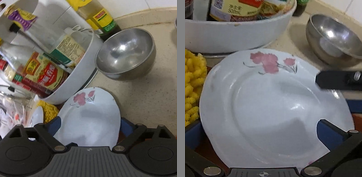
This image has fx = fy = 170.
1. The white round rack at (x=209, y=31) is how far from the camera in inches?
about 6.2 inches
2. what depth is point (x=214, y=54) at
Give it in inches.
about 7.6 inches
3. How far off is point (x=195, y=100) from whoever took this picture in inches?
about 5.5 inches
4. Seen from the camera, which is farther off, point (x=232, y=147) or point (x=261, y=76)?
point (x=261, y=76)
